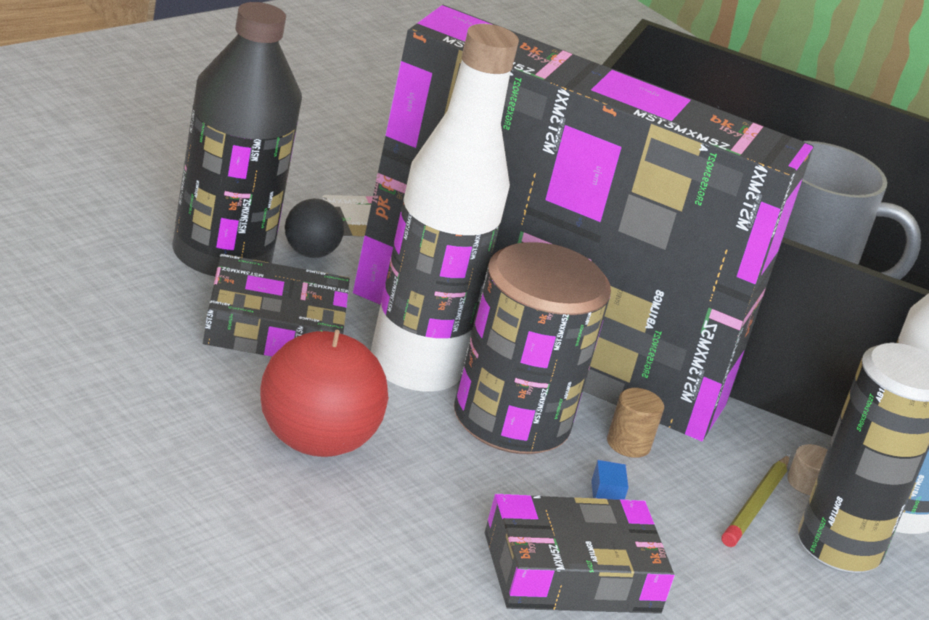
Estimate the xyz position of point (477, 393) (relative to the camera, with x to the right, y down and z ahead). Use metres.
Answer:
(0.008, 0.050, 1.206)

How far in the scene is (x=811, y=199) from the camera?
1.383 metres

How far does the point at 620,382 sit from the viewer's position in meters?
1.274

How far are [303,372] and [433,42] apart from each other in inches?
8.95

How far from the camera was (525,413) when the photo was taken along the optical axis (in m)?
1.197

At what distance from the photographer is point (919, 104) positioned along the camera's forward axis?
171.7cm

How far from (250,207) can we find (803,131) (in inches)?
17.45

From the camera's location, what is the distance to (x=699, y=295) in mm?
1225

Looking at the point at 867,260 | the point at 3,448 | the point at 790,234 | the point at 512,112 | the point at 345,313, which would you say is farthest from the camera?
the point at 867,260

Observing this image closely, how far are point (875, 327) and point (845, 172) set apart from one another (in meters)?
0.215

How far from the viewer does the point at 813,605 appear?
115.4 cm

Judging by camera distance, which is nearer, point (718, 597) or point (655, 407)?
point (718, 597)

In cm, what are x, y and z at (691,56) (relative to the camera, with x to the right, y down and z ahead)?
(16.8, -18.8, 149.8)

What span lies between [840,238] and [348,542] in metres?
0.464

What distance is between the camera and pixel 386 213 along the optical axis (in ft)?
4.239

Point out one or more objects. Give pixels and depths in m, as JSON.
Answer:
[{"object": "box", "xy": [271, 305], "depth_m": 1.249}, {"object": "block", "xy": [610, 480], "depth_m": 1.187}]

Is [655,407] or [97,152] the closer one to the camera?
[655,407]

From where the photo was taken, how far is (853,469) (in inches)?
45.21
